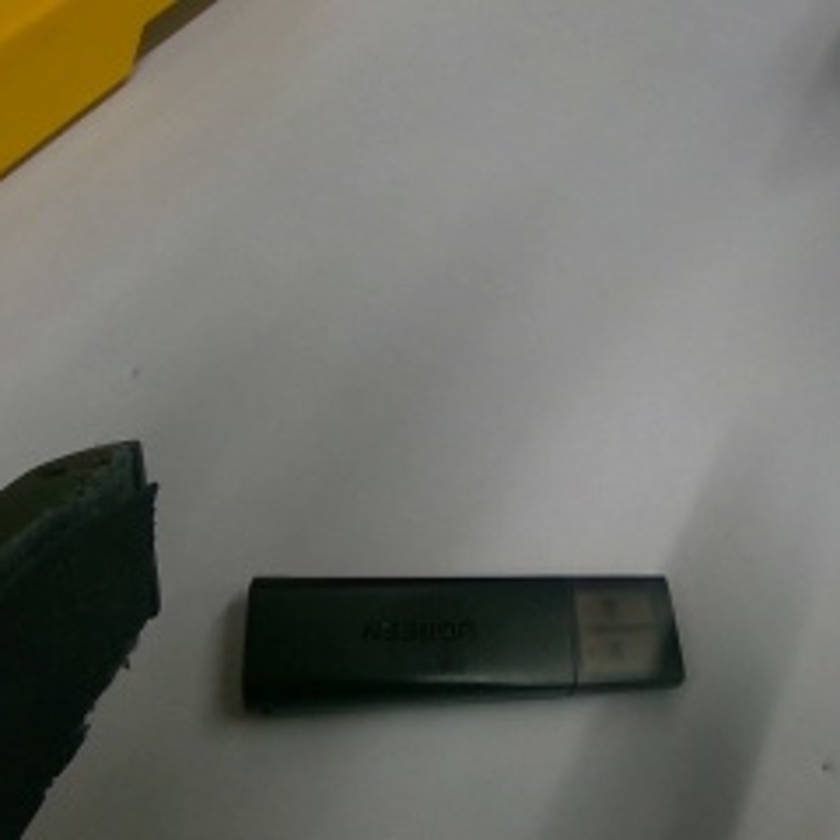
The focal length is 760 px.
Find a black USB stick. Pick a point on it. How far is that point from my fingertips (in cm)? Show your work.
Where the fingertips would meet: at (520, 470), depth ≈ 11.4 cm
Black USB stick: at (355, 638), depth ≈ 10.7 cm
Forward = object depth - fingertip depth = 10.7 - 11.4 = -0.7 cm
Right of the fingertips ≈ -2.4 cm
Down from the fingertips ≈ 2.3 cm
Total distance = √(forward² + right² + down²) = √((-0.7)² + (-2.4)² + 2.3²) = 3.4 cm
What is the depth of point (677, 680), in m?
0.109
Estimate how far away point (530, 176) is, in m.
0.168
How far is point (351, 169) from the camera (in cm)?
16.5
